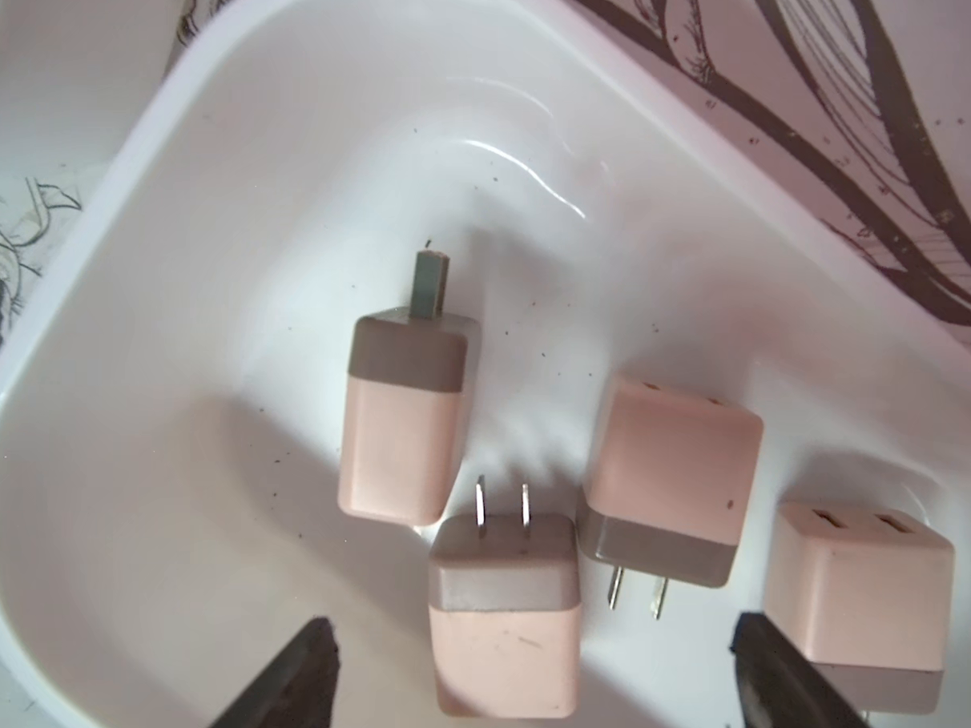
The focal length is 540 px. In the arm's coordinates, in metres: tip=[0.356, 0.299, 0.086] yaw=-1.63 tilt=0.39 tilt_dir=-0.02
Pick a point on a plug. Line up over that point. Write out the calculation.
Plug: at (503, 570)
Going straight down, the gripper lands at: (544, 502)
Offset right in the picture ≈ -0.010 m
Offset up in the picture ≈ -0.010 m
Picture right, in the arm's axes = (cos(yaw), sin(yaw)) = (cos(-1.63), sin(-1.63)) = (-0.059, -0.998)
Picture up, in the arm's axes = (-sin(yaw), cos(yaw)) = (0.998, -0.059)
Move = offset right * picture right + offset up * picture up = -0.010 * (-0.059, -0.998) + (-0.010) * (0.998, -0.059) = (-0.009, 0.011) m
Target = tip + move = (0.356, 0.299) + (-0.009, 0.011) = (0.347, 0.310) m
Distance to move = sqrt((-0.009)^2 + 0.011^2) = 0.014 m
Lined up already (within 0.02 m)? 0.014 < 0.02, so yes
